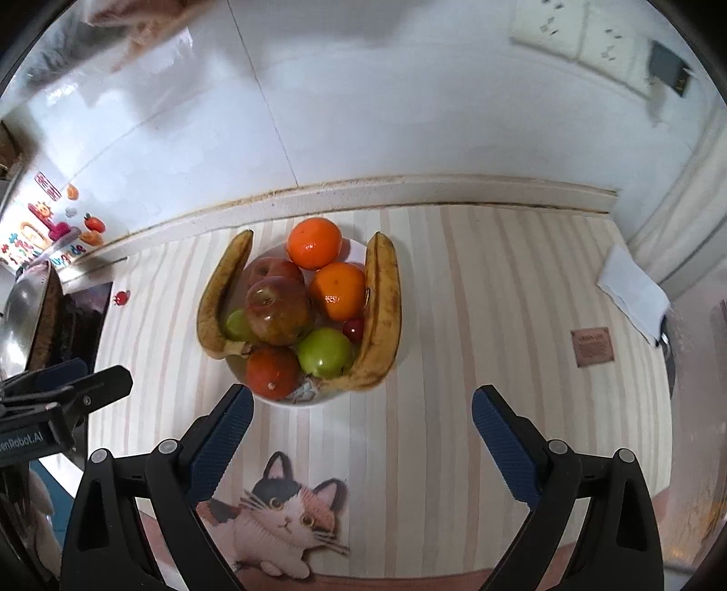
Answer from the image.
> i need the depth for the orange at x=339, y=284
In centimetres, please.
About 28.0 centimetres.
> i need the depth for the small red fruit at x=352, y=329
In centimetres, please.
About 28.3 centimetres.
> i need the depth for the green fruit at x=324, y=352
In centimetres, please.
About 25.5 centimetres.
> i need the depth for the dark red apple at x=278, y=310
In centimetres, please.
About 23.1 centimetres.
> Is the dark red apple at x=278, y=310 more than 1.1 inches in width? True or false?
True.
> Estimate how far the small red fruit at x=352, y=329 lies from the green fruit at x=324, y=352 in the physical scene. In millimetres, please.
My estimate is 42 millimetres.
